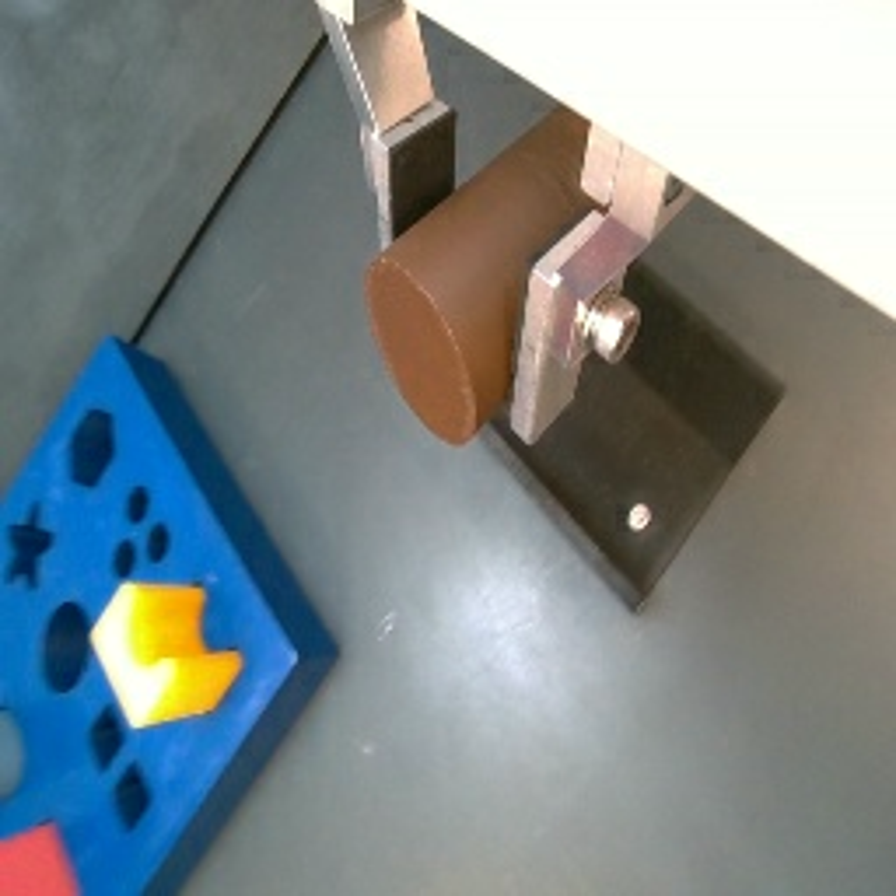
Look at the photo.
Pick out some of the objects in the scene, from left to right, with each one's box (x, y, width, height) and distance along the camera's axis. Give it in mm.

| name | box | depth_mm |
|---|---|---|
| blue shape sorter board | [0, 340, 336, 556] | 350 |
| yellow plastic block | [91, 581, 151, 147] | 279 |

